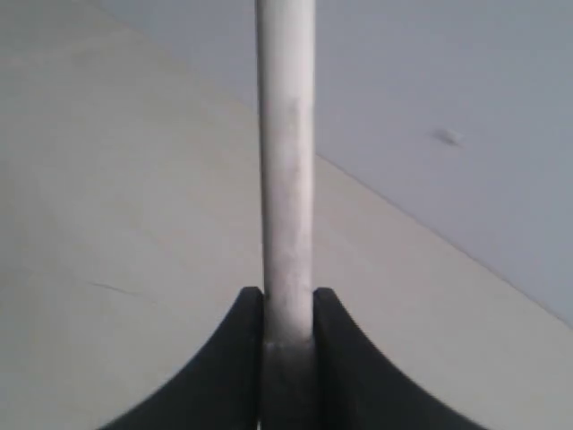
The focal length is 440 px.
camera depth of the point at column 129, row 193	491 millimeters
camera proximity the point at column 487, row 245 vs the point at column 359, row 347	The point at column 359, row 347
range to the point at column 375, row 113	549 millimeters
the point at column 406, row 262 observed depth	521 millimeters
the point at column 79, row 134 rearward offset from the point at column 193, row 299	118 millimeters
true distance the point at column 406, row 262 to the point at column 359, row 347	456 millimeters
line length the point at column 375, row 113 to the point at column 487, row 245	212 millimeters
